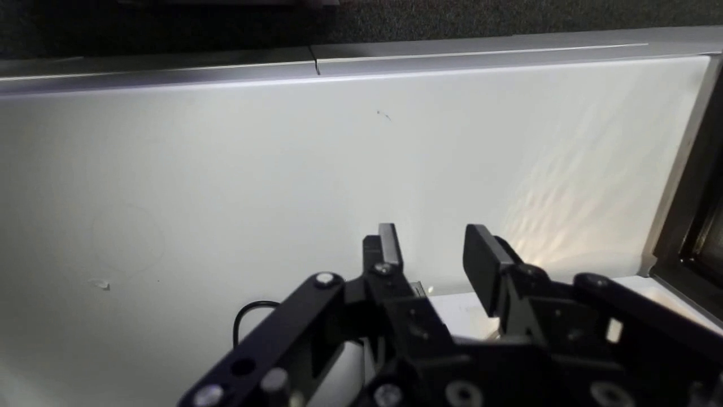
**Question:** Which is further into the scene, the spot at [62, 302] or the spot at [83, 105]?
**Answer:** Of the spot at [62, 302] and the spot at [83, 105], the one with the larger depth is the spot at [62, 302].

**Question:** Which is further into the scene, the spot at [43, 178] or the spot at [69, 351]?
**Answer:** Of the spot at [43, 178] and the spot at [69, 351], the one with the larger depth is the spot at [69, 351].

**Question:** Guess how far the spot at [258, 256] is from the lens. (Unit: cm) No need to be exact.
**Answer:** The estimated depth of the spot at [258, 256] from the camera is 49 centimetres.

**Question:** The door seen at [698, 225] — depth, in cm? No need to be exact.
**Answer:** The image puts the door seen at [698, 225] at a depth of 51 centimetres.

**Question:** The spot at [675, 79] — depth, in cm? No need to be exact.
**Answer:** From the lens, the spot at [675, 79] is about 46 centimetres away.

**Question:** Quick check: how far is the spot at [43, 178] from the door seen at [698, 225], in cm? No need to be exact.
**Answer:** The distance separating the spot at [43, 178] and the door seen at [698, 225] is roughly 80 centimetres.

